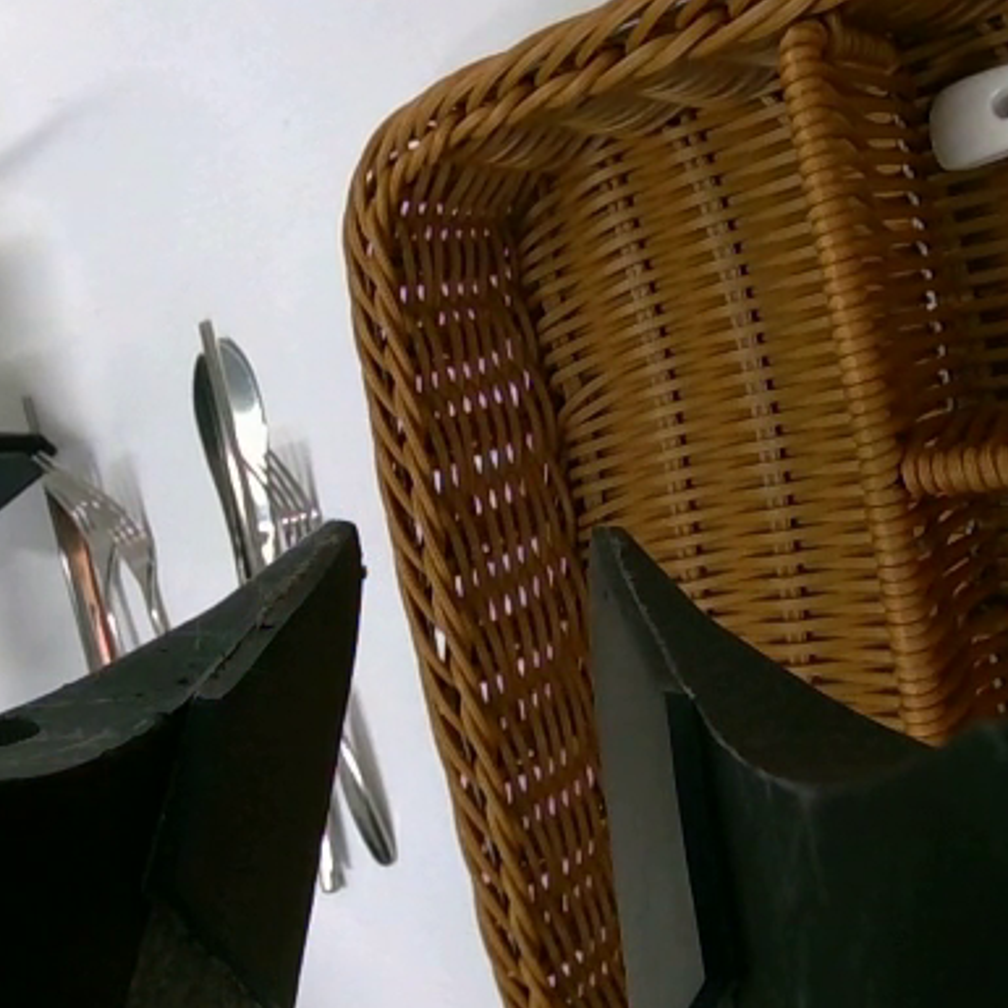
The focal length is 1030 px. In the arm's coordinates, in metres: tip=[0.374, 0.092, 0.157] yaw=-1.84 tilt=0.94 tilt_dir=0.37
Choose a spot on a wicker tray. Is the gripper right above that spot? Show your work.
Wicker tray: at (682, 297)
Going straight down, the gripper lands at: (832, 424)
Gap right in the image ≈ -0.041 m
Gap up in the image ≈ 0.029 m
Image right, in the arm's axes = (cos(yaw), sin(yaw)) = (cos(-1.84), sin(-1.84)) = (-0.266, -0.964)
Image up, in the arm's axes = (-sin(yaw), cos(yaw)) = (0.964, -0.266)
Move = gap right × image right + gap up × image up = -0.041 × (-0.266, -0.964) + 0.029 × (0.964, -0.266) = (0.039, 0.032) m
Goal = tip + move = (0.374, 0.092) + (0.039, 0.032) = (0.413, 0.124) m
Length of the move = √(0.039² + 0.032²) = 0.050 m
Lined up (within 0.02 m)? 0.050 ≥ 0.02, so no
